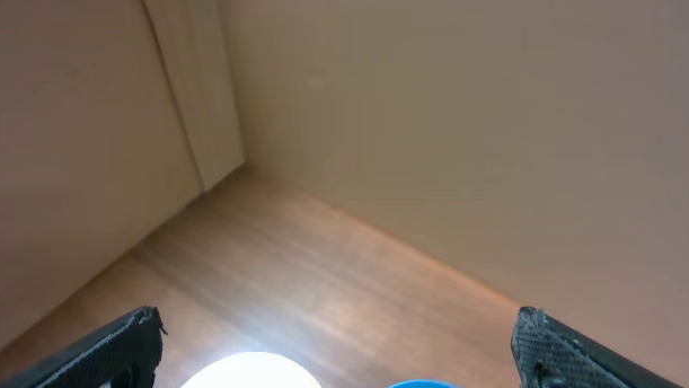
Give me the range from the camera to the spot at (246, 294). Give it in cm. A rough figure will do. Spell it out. Fifty-six centimetres.
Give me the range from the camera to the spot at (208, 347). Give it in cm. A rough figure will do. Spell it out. Fifty centimetres.
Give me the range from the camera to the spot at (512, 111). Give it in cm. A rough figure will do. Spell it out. Thirty-seven centimetres.
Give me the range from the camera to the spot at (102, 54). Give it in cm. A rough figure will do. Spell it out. Forty-two centimetres.
